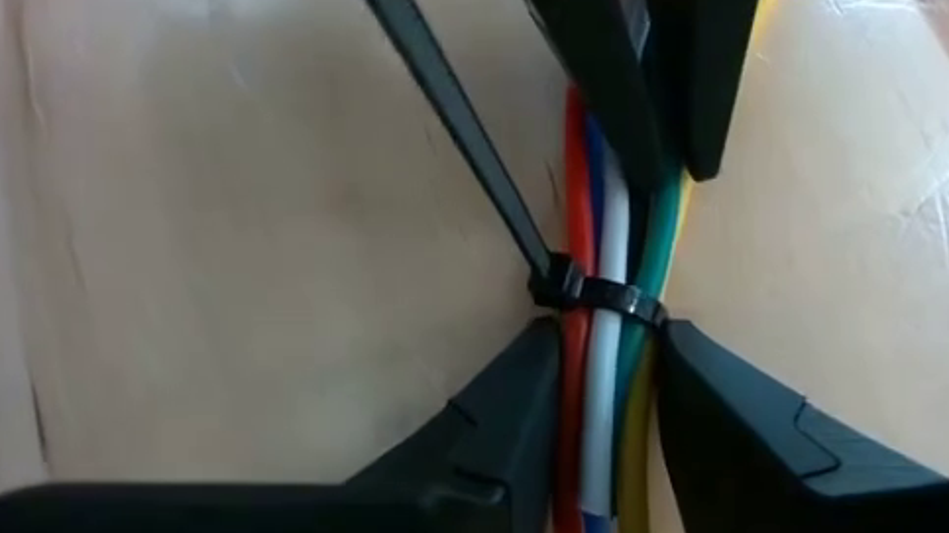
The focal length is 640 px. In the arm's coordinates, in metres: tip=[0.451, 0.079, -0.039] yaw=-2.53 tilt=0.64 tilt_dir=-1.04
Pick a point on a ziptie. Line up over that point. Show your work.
Ziptie: pixel (596, 296)
Spot straight below the gripper: (625, 359)
Offset right in the picture ≈ -0.006 m
Offset up in the picture ≈ 0.009 m
Picture right, in the arm's axes = (cos(yaw), sin(yaw)) = (cos(-2.53), sin(-2.53)) = (-0.819, -0.574)
Picture up, in the arm's axes = (-sin(yaw), cos(yaw)) = (0.574, -0.819)
Move = offset right * picture right + offset up * picture up = -0.006 * (-0.819, -0.574) + 0.009 * (0.574, -0.819) = (0.010, -0.004) m
Goal = tip + move = (0.451, 0.079) + (0.010, -0.004) = (0.461, 0.075) m
Distance to move = sqrt(0.010^2 + (-0.004)^2) = 0.011 m
Already lined up (within 0.02 m)? 0.011 < 0.02, so yes
